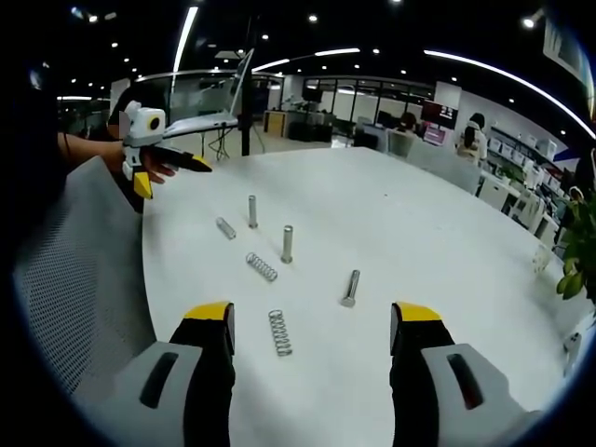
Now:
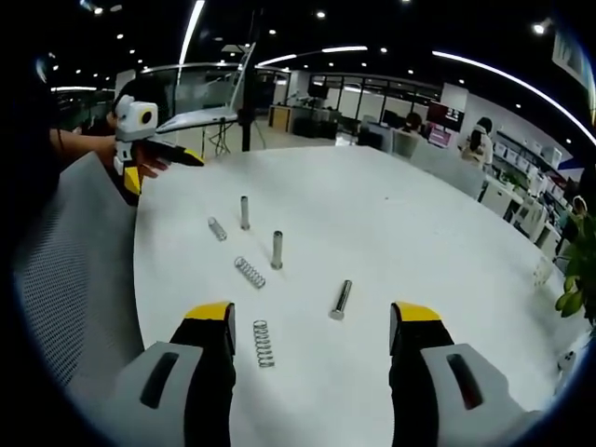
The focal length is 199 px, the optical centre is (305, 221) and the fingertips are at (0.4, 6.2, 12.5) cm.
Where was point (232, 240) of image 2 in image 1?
[241, 238]
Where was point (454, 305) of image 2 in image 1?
[455, 297]
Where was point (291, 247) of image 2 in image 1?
[299, 243]
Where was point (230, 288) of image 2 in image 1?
[241, 283]
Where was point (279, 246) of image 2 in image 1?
[289, 240]
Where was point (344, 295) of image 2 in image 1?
[354, 283]
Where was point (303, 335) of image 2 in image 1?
[316, 323]
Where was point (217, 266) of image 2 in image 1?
[227, 264]
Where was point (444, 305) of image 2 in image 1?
[446, 297]
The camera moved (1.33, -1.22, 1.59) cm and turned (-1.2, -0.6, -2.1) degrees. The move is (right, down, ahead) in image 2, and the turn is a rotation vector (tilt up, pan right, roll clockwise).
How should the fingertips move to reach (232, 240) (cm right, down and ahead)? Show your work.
Match in image 1: (241, 238)
Lens distortion: too large to triangulate
Depth ≈ 30.0 cm
Right of the camera ≈ -11.6 cm
Down from the camera ≈ 3.0 cm
From the fingertips = (right, down, depth) − fingertips = (-11.6, 3.0, 30.0) − (0.4, 6.2, 12.5) = (-12.0, -3.2, 17.5) cm
Is that point where the fingertips would close? no
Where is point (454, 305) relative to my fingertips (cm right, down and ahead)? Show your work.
Match in image 1: (455, 297)
Lens distortion: too large to triangulate
Depth ≈ 22.7 cm
Right of the camera ≈ 23.7 cm
Down from the camera ≈ 13.4 cm
From the fingertips = (right, down, depth) − fingertips = (23.7, 13.4, 22.7) − (0.4, 6.2, 12.5) = (23.3, 7.2, 10.2) cm
Is that point where the fingertips would close? no
